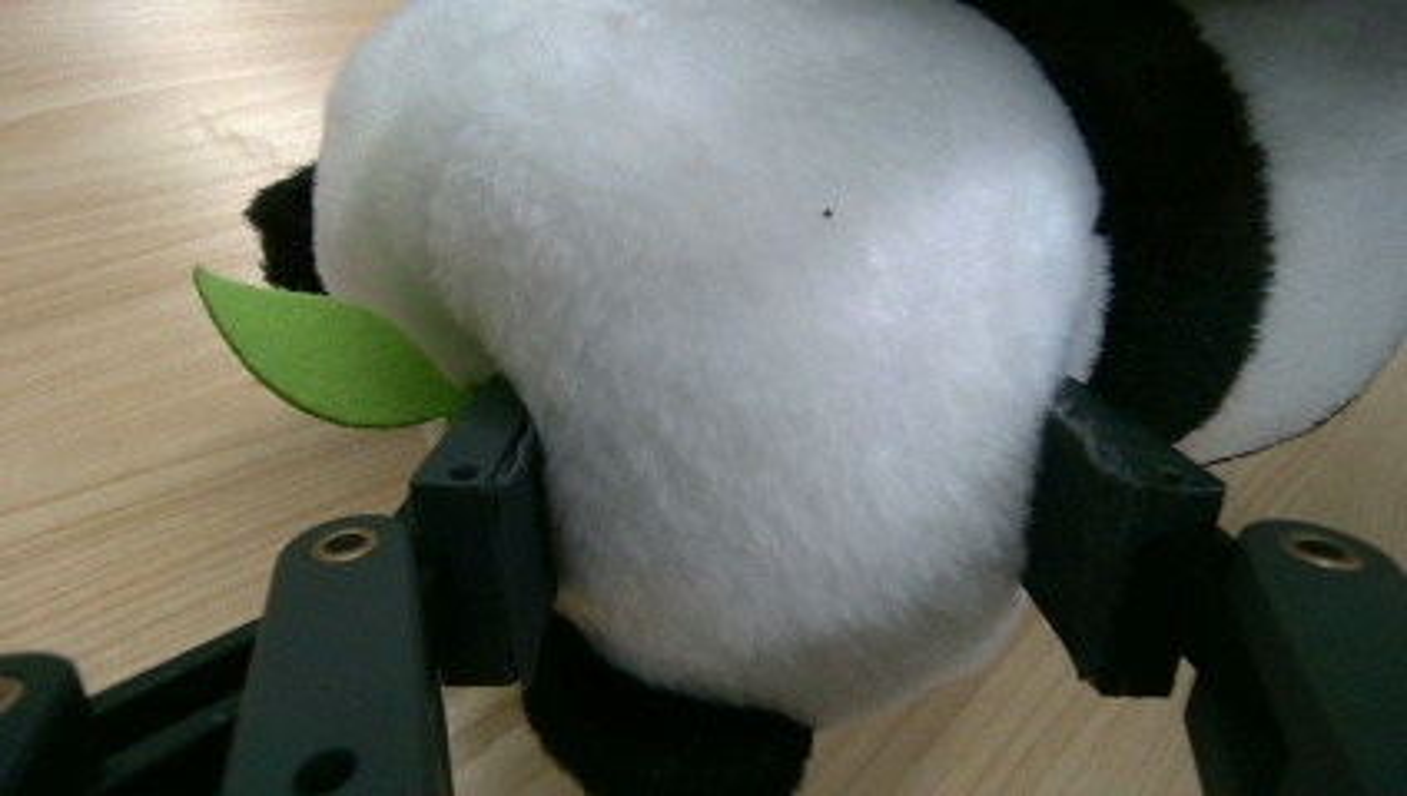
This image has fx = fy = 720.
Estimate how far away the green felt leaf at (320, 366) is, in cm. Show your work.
Real size ≈ 1.9 cm
Edge pixels: (306, 411), (342, 304)
Apparent size = √((342 − 306)² + (411 − 304)²) = 113 px
Depth = focal length × real size ÷ apparent size = 720 × 1.9 ÷ 113 = 12.1 cm
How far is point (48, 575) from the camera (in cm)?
13.0
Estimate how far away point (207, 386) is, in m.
0.160
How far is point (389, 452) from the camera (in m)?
0.160
